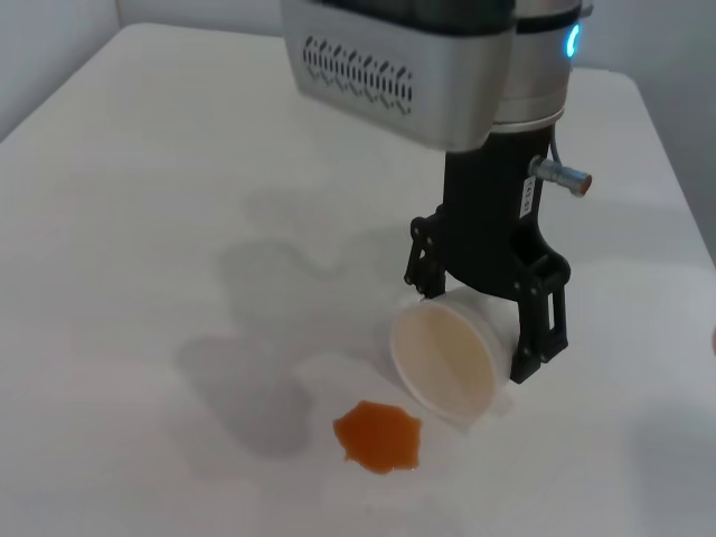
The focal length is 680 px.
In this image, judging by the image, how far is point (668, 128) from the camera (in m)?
0.81

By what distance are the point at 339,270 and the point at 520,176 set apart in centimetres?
20.8

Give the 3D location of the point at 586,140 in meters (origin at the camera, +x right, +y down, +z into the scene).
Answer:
(0.228, -0.127, 0.664)

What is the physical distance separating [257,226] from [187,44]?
356 mm

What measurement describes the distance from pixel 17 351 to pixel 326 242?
0.720ft

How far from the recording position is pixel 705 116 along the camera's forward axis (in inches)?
31.40

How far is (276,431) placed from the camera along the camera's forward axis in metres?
0.38

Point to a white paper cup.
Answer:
(449, 361)

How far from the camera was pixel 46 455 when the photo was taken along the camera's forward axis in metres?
0.36

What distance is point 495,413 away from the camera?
0.40 m

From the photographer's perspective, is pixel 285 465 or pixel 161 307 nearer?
pixel 285 465

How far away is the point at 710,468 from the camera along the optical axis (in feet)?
1.25

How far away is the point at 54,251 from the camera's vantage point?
19.15 inches

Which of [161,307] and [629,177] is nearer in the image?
[161,307]

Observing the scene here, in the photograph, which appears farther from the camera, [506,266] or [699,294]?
[699,294]

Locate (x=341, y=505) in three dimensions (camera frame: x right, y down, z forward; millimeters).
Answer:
(-4, 119, 349)

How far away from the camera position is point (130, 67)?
2.360 feet

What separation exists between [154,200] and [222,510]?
0.919 feet
